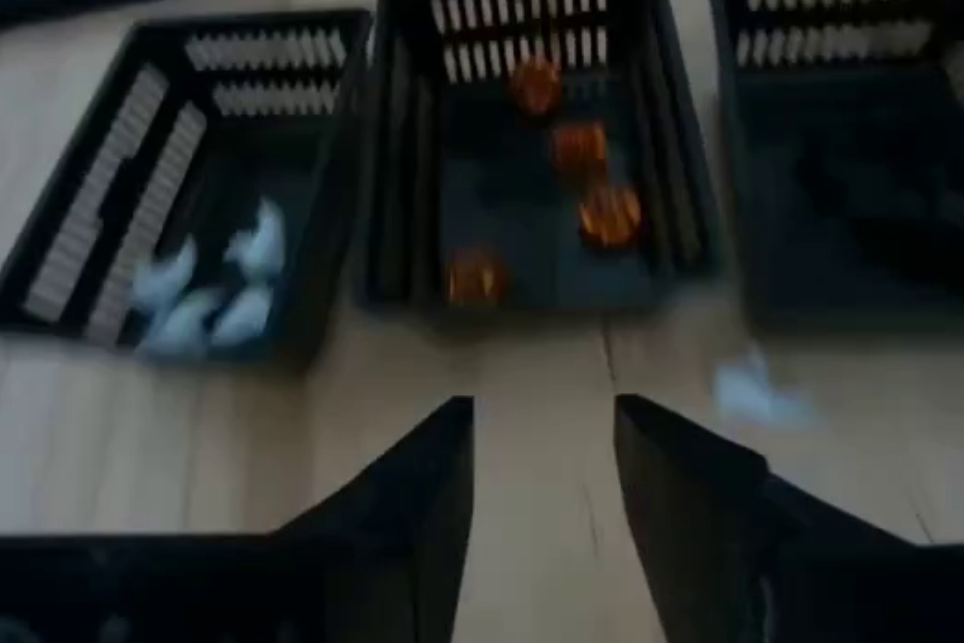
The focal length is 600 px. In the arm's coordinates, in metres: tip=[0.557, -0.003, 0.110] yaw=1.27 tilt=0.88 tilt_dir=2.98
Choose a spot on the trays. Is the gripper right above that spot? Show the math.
Trays: at (540, 167)
Going straight down, the gripper lands at: (590, 526)
Error right in the picture ≈ -0.011 m
Error up in the picture ≈ 0.144 m
Picture right, in the arm's axes = (cos(yaw), sin(yaw)) = (cos(1.27), sin(1.27)) = (0.296, 0.955)
Picture up, in the arm's axes = (-sin(yaw), cos(yaw)) = (-0.955, 0.296)
Move = error right × picture right + error up × picture up = -0.011 × (0.296, 0.955) + 0.144 × (-0.955, 0.296) = (-0.141, 0.032) m
Target = tip + move = (0.557, -0.003) + (-0.141, 0.032) = (0.416, 0.029) m
Length of the move = √((-0.141)² + 0.032²) = 0.145 m
Lined up (within 0.02 m)? 0.145 ≥ 0.02, so no
